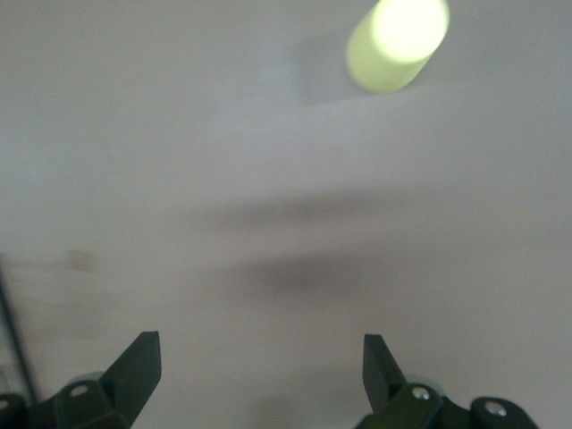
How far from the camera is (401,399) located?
0.103 metres

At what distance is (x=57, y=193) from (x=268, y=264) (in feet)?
0.807

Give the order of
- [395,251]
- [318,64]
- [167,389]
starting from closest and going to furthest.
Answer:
[318,64] → [395,251] → [167,389]

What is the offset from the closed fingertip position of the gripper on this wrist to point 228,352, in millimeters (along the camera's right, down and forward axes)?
(-60, 101, 241)

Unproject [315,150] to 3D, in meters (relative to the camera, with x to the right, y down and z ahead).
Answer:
(0.029, -0.068, 0.358)

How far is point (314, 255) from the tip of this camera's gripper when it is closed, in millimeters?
219

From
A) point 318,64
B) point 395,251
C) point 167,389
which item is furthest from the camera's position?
point 167,389

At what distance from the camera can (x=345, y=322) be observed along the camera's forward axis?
15.38 inches

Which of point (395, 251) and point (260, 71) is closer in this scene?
point (260, 71)

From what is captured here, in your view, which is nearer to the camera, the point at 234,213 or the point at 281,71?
the point at 281,71

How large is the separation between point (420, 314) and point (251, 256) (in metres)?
0.199

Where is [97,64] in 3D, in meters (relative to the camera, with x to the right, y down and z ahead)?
(-0.195, -0.155, 0.352)

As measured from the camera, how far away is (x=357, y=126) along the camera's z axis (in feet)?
1.154

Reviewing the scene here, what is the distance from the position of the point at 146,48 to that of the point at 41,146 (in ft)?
0.512

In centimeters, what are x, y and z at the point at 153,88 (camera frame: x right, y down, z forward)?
(-13.9, -13.2, 35.4)

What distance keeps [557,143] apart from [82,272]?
1.732 ft

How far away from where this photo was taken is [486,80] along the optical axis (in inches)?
13.30

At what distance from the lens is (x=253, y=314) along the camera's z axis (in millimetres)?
394

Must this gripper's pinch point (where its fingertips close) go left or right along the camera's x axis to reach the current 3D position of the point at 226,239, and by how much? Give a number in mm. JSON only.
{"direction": "left", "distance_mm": 57}

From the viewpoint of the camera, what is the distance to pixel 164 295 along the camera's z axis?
15.56 inches

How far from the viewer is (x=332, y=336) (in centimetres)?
39.5

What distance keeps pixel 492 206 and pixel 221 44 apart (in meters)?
0.324

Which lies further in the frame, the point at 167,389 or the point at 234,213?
the point at 167,389

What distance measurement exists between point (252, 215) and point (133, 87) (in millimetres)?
181

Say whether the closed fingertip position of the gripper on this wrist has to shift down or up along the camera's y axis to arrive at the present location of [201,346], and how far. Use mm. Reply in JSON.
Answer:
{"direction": "down", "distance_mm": 94}

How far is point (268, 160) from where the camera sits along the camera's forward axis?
36.2cm

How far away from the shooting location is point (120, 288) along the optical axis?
1.300 ft
